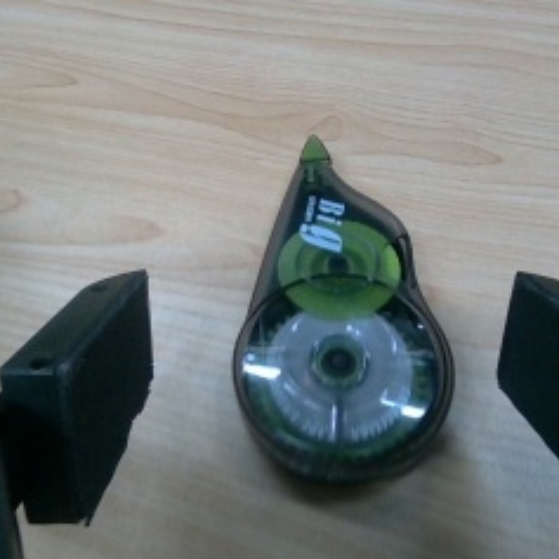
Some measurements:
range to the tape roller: 11.5 centimetres
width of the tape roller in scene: 4.8 centimetres
